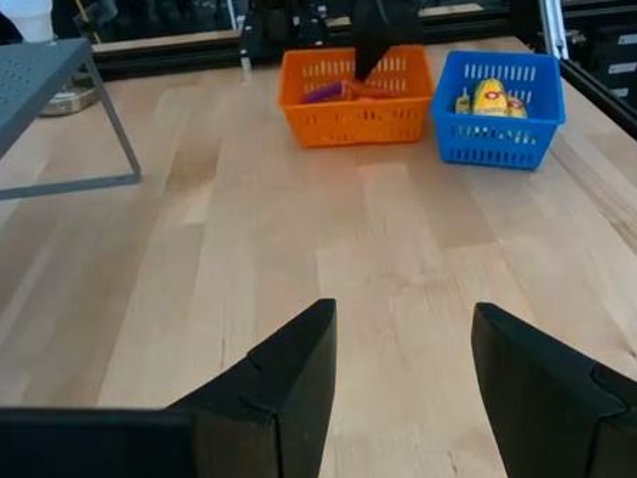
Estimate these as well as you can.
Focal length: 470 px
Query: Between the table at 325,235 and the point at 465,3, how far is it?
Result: roughly 22.2 inches
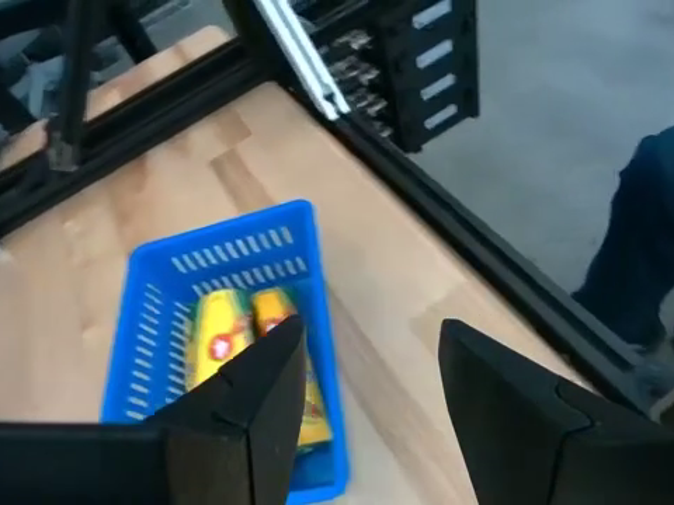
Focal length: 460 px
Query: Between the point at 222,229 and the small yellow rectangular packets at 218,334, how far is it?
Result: roughly 2.6 inches
